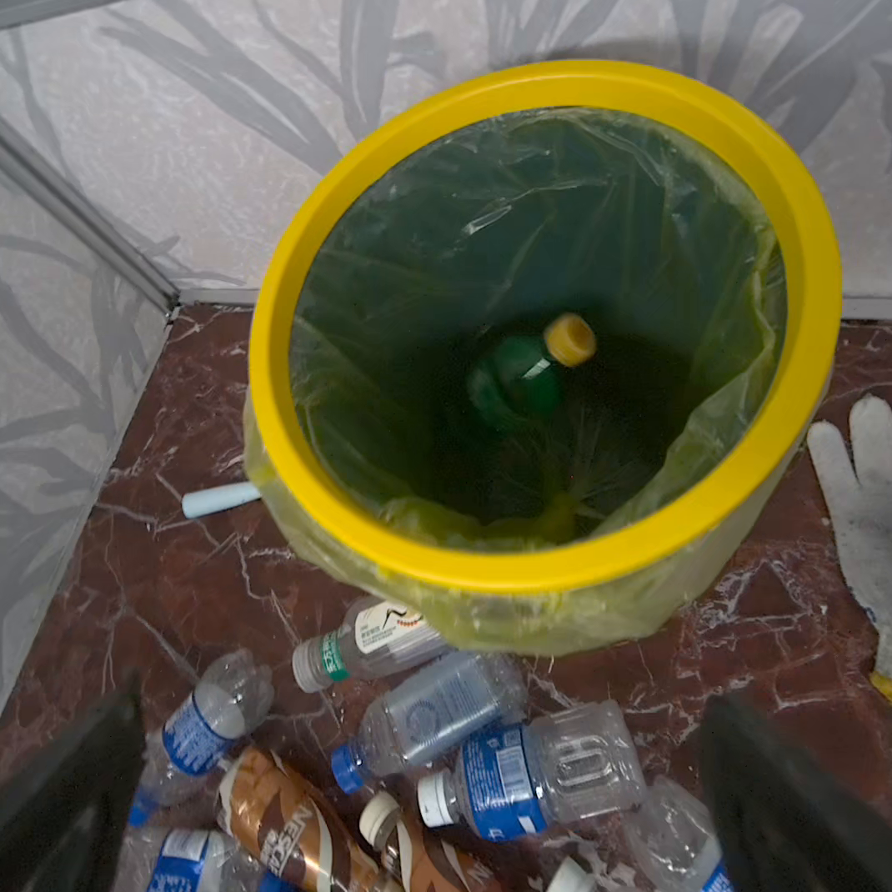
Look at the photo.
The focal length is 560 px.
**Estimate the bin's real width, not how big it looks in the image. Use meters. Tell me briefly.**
roughly 0.273 m

